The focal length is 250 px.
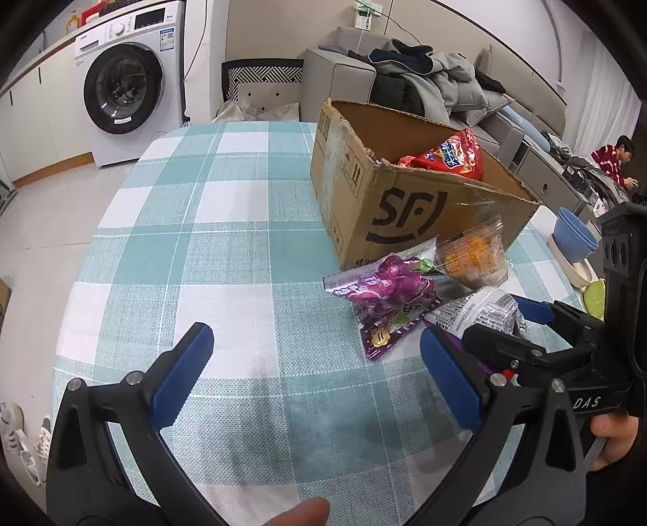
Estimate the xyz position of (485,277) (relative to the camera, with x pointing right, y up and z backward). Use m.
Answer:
(0.128, -0.019, -0.157)

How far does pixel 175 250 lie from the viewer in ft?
0.682

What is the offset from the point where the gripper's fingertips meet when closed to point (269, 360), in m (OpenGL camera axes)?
(-0.033, -0.041, -0.030)

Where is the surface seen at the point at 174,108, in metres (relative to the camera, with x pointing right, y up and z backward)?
(-0.690, 0.698, -0.910)

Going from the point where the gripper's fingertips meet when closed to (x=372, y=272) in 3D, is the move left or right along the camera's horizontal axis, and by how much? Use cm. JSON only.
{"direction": "right", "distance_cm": 3.6}

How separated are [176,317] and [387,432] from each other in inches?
7.00

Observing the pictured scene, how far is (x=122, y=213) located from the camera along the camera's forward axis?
0.227m

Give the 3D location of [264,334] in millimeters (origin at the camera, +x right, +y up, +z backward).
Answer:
(-38, -59, -173)

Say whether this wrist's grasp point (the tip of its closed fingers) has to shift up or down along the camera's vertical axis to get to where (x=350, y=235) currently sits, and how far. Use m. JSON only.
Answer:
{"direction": "up", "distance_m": 0.047}

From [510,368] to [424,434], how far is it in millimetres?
82

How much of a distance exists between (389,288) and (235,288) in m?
0.120

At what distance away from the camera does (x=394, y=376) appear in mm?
163

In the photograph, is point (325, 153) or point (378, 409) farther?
point (325, 153)

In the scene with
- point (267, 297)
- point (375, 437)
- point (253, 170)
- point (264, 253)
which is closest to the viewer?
point (375, 437)

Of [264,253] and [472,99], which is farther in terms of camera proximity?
[472,99]

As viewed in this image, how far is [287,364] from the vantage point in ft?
0.529

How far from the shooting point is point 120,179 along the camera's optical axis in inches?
38.18

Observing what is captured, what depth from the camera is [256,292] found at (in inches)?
7.67

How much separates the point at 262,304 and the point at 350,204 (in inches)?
3.99

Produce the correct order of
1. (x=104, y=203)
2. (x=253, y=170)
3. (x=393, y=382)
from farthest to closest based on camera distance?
(x=104, y=203), (x=253, y=170), (x=393, y=382)

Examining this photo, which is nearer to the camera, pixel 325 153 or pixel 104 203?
pixel 325 153

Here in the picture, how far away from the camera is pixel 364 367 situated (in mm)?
166

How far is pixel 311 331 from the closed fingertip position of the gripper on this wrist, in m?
0.055

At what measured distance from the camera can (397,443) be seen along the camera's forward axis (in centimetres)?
12.8

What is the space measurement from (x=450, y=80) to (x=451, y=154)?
1.216m

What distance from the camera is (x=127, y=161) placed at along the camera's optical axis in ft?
3.480

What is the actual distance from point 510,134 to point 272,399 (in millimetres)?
1814
